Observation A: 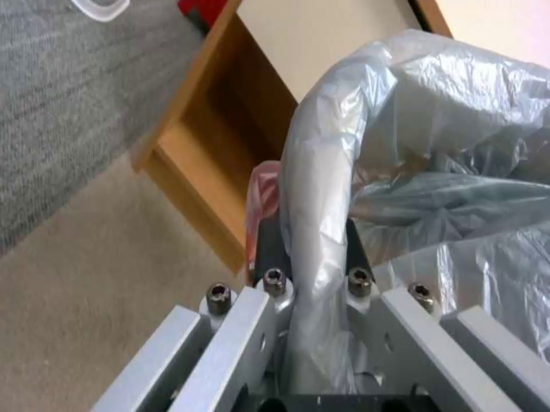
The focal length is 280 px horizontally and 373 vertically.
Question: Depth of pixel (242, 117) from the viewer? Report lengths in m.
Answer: 0.666

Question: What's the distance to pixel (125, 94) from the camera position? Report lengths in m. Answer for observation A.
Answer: 0.523

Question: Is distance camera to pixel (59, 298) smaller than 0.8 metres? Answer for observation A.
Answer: yes

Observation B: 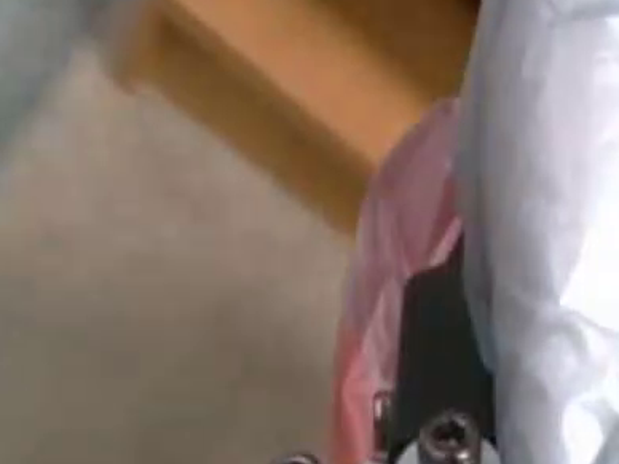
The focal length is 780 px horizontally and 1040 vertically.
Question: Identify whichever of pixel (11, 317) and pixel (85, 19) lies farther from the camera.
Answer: pixel (85, 19)

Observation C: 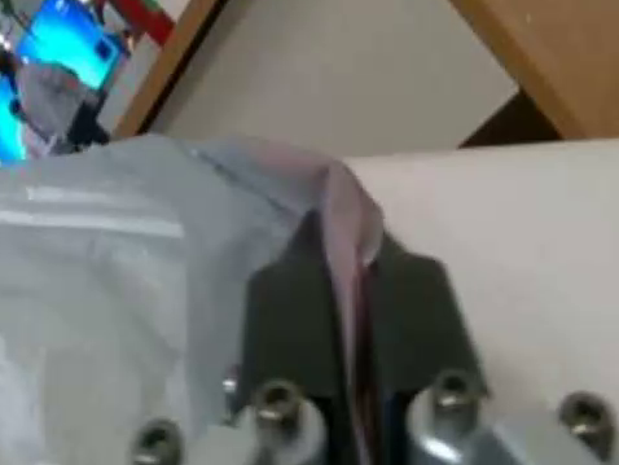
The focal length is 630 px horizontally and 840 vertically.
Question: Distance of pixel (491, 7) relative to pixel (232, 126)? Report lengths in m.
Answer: 0.175

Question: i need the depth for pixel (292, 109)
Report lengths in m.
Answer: 0.405

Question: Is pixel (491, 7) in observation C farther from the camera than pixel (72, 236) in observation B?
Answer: no

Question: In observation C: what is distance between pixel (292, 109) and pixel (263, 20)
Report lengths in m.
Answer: 0.050

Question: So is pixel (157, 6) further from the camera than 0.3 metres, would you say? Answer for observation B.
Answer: yes

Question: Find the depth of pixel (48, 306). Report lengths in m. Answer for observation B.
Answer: 0.424

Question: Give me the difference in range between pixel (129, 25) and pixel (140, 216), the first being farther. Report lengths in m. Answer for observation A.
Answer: 0.160

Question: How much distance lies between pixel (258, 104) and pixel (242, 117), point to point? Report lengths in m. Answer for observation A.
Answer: 0.053

